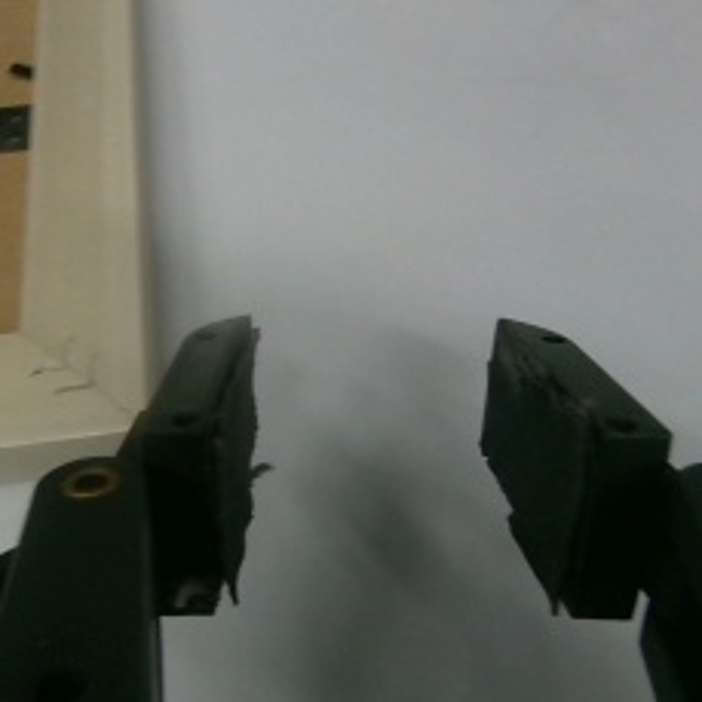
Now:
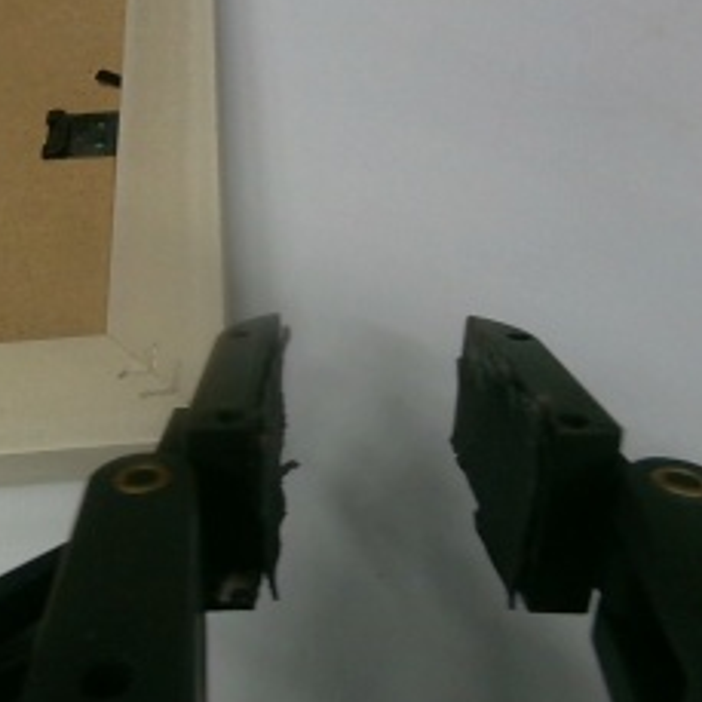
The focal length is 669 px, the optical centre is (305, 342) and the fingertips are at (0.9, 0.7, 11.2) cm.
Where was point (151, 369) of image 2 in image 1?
[67, 365]
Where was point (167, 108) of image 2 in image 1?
[82, 100]
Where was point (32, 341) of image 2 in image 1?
out of view
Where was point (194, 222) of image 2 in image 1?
[111, 214]
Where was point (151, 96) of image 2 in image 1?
[66, 87]
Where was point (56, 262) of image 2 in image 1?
out of view
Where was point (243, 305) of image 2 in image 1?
[166, 298]
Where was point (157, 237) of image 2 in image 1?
[80, 233]
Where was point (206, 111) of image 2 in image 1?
[128, 102]
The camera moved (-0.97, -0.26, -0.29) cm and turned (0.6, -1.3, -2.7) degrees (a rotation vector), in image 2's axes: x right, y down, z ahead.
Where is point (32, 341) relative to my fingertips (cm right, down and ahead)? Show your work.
Match in image 1: out of view, so can't triangulate
Depth ≈ 12.5 cm
Right of the camera = (x - centre x) · depth / focal length = (32 - 305) · 12.5 / 669 = -5.1 cm
Down from the camera = (y - centre y) · depth / focal length = (341 - 342) · 12.5 / 669 = 0.0 cm
Offset = (right, down, depth) - fingertips = (-5.1, 0.0, 12.5) - (0.9, 0.7, 11.2) = (-6.0, -0.7, 1.3) cm
If I closed now, would that point be between the fingertips? no
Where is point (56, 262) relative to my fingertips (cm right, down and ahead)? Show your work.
Match in image 1: out of view, so can't triangulate
Depth ≈ 15.4 cm
Right of the camera = (x - centre x) · depth / focal length = (56 - 305) · 15.4 / 669 = -5.7 cm
Down from the camera = (y - centre y) · depth / focal length = (262 - 342) · 15.4 / 669 = -1.8 cm
Offset = (right, down, depth) - fingertips = (-5.7, -1.8, 15.4) - (0.9, 0.7, 11.2) = (-6.6, -2.5, 4.2) cm
If I closed now, would that point be between the fingertips? no
